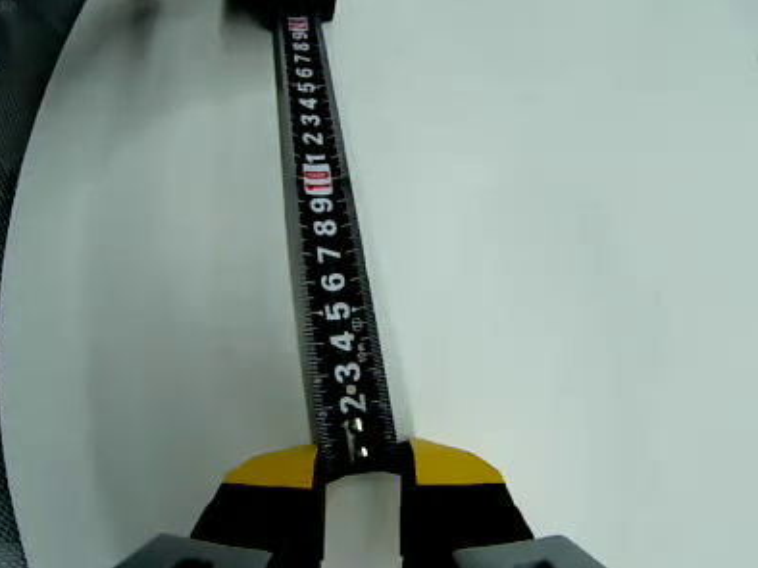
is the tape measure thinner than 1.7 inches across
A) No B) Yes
B) Yes
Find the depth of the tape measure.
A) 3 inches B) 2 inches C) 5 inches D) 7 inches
C) 5 inches
